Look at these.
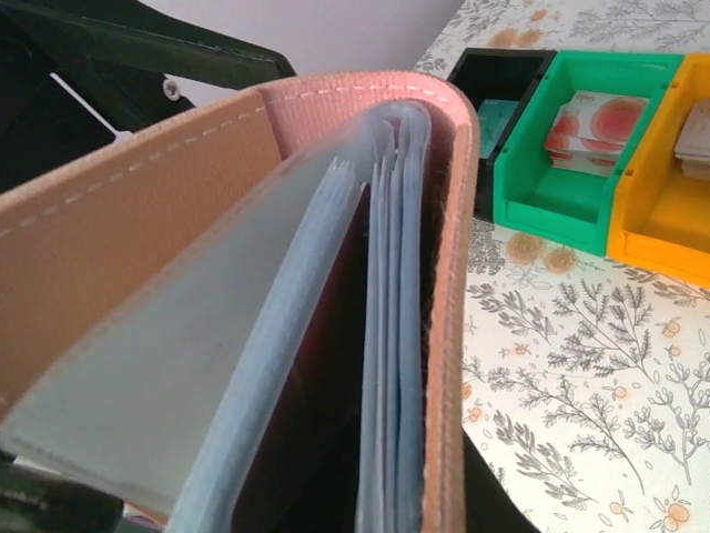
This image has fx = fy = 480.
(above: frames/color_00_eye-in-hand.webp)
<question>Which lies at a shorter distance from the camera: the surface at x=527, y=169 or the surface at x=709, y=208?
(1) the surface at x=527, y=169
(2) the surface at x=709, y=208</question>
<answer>2</answer>
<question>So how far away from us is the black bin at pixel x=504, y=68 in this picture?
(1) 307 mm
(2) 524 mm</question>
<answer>2</answer>
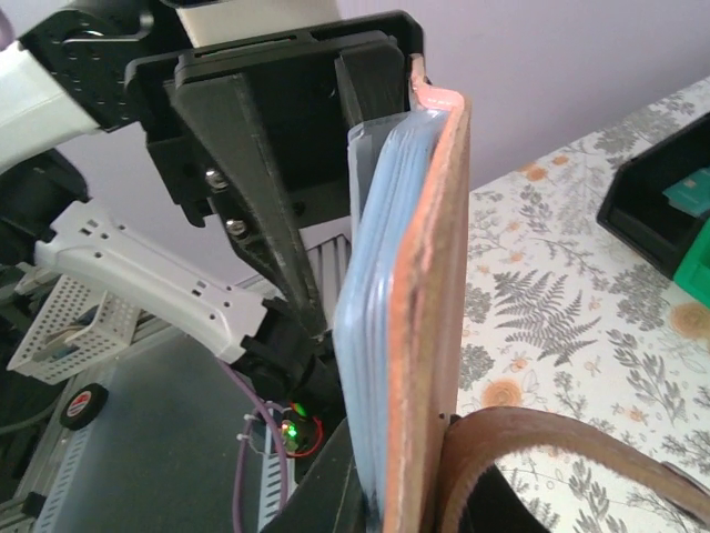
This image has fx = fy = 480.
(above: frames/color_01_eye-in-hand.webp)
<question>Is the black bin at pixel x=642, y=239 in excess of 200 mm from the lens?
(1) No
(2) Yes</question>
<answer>2</answer>
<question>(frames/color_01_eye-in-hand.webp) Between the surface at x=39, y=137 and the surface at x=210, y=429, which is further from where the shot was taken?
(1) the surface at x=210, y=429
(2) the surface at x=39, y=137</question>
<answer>1</answer>
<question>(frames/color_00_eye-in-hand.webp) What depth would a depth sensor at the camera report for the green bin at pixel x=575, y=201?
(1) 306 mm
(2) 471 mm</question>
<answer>2</answer>
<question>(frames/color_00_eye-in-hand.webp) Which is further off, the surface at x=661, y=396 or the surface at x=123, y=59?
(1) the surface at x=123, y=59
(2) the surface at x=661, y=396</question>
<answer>2</answer>
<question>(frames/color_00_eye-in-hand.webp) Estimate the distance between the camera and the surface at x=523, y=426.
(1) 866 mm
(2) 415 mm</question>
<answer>2</answer>
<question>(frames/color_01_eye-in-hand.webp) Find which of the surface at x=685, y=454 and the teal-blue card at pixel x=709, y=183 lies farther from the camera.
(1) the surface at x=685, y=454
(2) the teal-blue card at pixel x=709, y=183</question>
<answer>2</answer>
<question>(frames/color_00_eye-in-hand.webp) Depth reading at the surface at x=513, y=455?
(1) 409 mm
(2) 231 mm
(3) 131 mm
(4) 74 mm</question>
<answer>1</answer>
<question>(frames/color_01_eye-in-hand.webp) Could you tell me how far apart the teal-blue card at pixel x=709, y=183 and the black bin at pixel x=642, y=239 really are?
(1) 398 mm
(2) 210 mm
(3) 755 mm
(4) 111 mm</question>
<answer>4</answer>
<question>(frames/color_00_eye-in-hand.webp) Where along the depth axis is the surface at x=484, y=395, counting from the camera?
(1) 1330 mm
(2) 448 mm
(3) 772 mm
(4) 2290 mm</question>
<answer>2</answer>
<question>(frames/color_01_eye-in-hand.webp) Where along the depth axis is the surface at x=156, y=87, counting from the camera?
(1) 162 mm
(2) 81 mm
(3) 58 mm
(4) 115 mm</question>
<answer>1</answer>
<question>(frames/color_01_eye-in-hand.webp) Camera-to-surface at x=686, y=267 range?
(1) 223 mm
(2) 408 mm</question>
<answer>2</answer>
